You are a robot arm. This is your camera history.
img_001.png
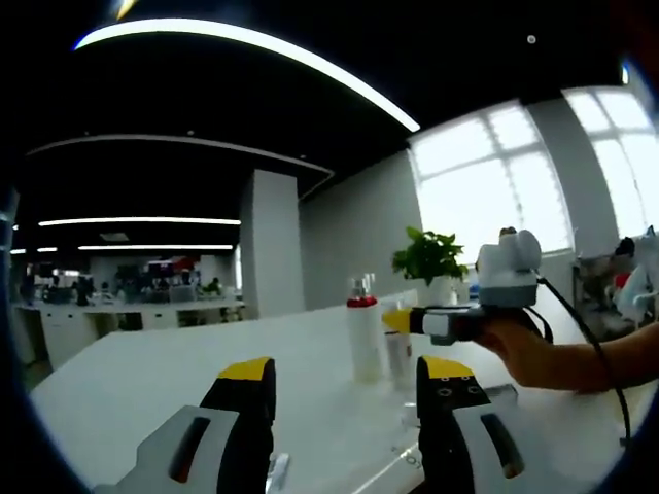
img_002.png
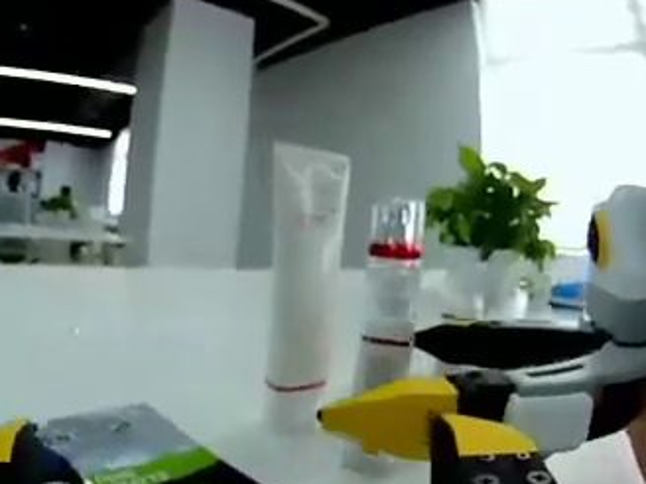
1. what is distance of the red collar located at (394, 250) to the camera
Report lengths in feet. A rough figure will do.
1 foot
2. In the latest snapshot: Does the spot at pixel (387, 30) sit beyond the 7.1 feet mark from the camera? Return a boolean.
true
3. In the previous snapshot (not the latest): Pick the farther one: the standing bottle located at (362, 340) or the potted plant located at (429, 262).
the potted plant
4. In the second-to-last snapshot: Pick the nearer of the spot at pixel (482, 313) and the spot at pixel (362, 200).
the spot at pixel (482, 313)
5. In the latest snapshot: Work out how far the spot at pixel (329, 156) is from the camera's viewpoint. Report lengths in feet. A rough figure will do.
1 foot
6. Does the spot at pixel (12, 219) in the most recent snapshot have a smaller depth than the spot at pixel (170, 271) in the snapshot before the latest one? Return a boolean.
true
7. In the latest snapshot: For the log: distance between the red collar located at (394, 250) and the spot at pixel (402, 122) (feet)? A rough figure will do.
9 feet
